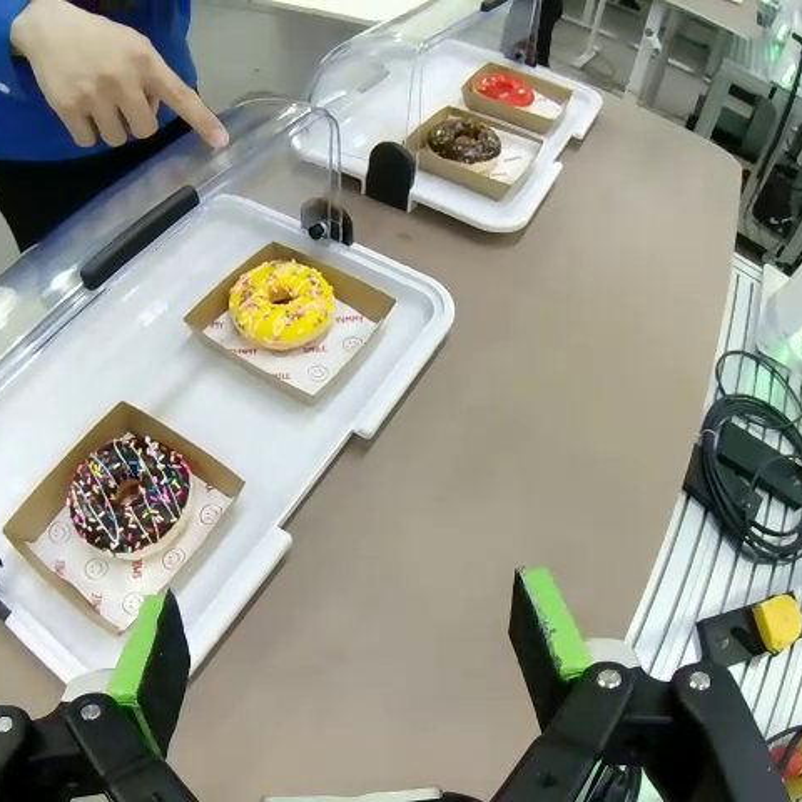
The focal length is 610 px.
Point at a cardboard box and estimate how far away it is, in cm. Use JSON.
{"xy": [301, 371], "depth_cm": 51.8}
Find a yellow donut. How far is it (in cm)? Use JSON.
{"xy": [283, 301], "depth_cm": 55.6}
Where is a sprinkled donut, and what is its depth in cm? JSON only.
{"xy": [127, 500], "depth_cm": 41.1}
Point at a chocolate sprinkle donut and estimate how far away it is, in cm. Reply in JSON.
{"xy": [461, 141], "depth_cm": 67.7}
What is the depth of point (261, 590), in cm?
41.9
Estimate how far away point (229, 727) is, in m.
0.365
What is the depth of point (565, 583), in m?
0.422
